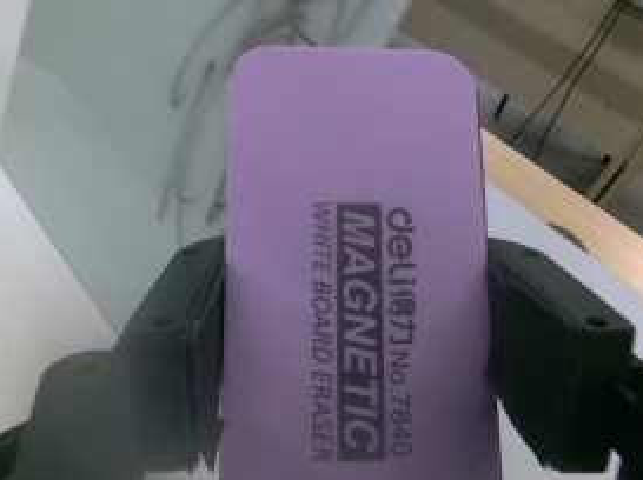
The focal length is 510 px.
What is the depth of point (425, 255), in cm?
8.4
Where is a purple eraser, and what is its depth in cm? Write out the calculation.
Pixel: (361, 434)
Edges: (227, 287), (486, 287)
Apparent span = 486 − 227 = 259 px
True span ≈ 4.2 cm
Depth = focal length × true span / apparent span = 510 × 4.2 / 259 = 8.3 cm
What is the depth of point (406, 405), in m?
0.079
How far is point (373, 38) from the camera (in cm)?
15.5
